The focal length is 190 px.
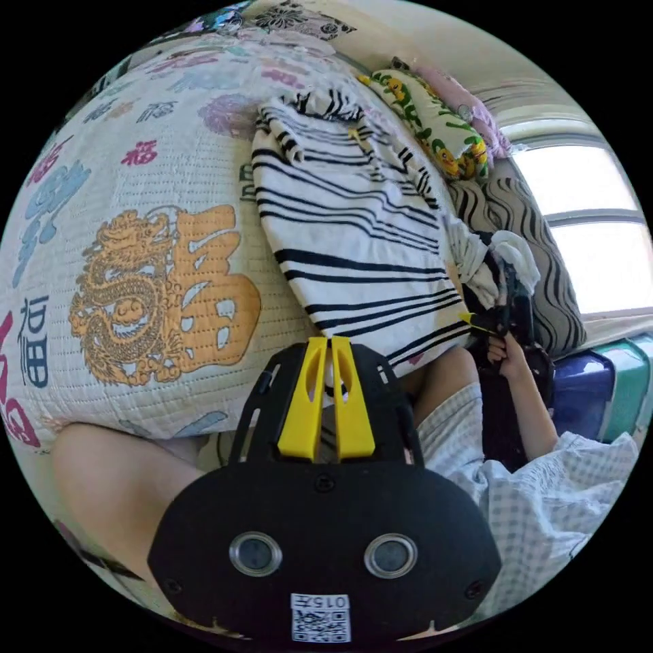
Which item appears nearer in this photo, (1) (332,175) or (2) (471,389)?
(1) (332,175)

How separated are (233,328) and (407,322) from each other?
0.951 ft

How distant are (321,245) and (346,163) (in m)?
0.219

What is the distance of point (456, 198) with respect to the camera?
0.862m

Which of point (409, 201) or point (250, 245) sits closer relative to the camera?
point (250, 245)

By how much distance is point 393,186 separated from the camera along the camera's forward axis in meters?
0.352

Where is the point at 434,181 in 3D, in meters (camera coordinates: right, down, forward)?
(0.517, -0.750, 0.682)

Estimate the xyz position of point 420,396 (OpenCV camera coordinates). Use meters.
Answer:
(0.268, 0.187, 0.510)

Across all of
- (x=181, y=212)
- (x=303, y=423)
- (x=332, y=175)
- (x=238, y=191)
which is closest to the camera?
(x=303, y=423)

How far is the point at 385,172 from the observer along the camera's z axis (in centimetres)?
35.1

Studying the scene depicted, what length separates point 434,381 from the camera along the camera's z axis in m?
0.502

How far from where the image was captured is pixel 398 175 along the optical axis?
387 millimetres

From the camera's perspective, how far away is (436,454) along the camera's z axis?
1.017 ft

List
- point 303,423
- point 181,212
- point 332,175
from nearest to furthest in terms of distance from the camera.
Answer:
point 303,423 → point 181,212 → point 332,175

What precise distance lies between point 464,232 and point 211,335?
0.877m

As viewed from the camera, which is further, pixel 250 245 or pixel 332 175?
pixel 332 175

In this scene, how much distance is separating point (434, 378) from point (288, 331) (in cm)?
48.1

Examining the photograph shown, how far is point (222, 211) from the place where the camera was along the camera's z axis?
0.578ft

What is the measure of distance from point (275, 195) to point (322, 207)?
0.074m

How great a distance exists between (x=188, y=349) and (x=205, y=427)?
3.83 inches

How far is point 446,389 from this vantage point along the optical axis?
460mm

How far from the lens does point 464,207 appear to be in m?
0.847

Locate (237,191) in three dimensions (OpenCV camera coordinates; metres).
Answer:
(-0.117, -0.178, 0.184)
